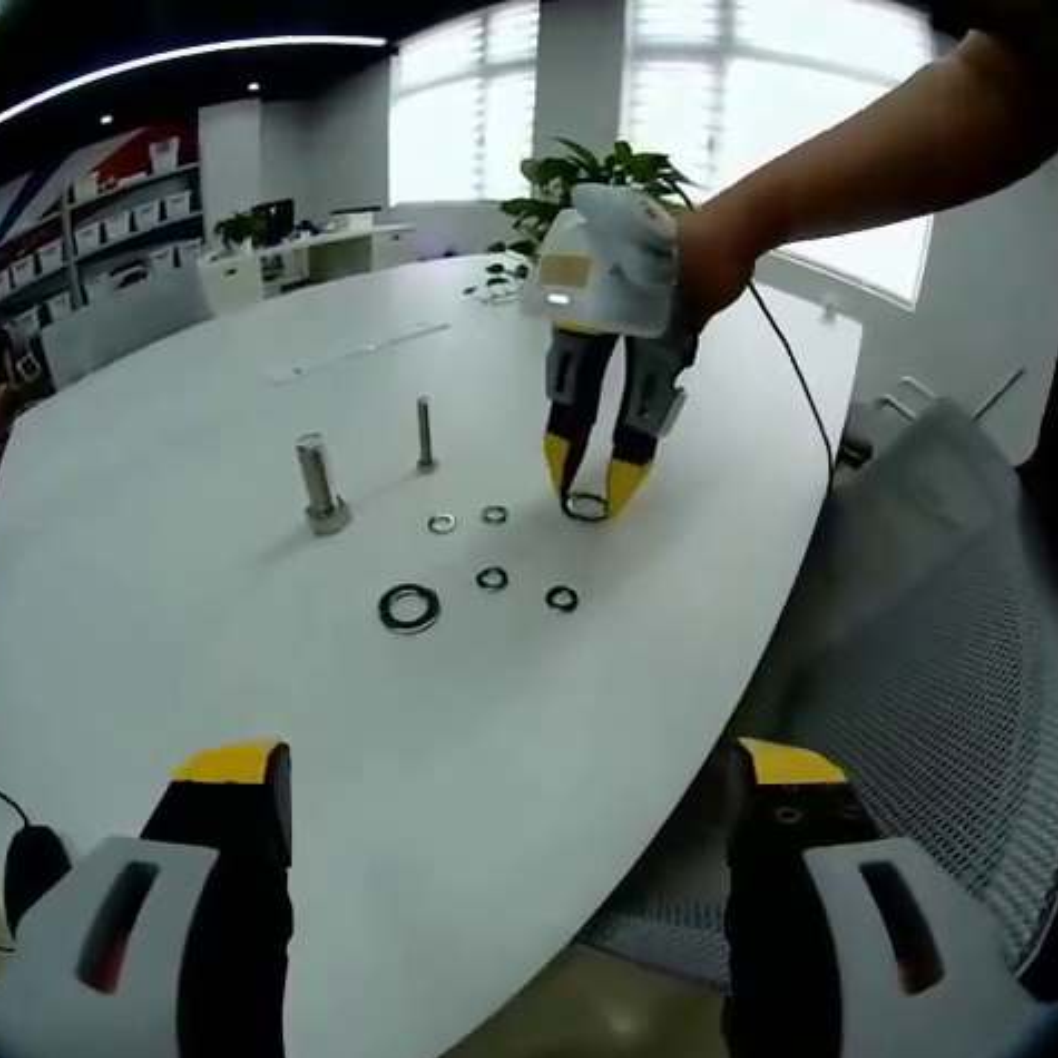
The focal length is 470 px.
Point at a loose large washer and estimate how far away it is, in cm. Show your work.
Position in the image: (408, 609)
Edge pixels: (377, 609), (439, 609)
Size in pixels = 439 − 377 = 62 px
Physical size ≈ 3.6 cm
Distance from the camera = focal length × physical size / size in pixels = 470 × 3.6 / 62 = 27.3 cm
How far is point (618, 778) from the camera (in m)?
0.190
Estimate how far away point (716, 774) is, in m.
0.190
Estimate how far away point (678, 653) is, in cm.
24.2
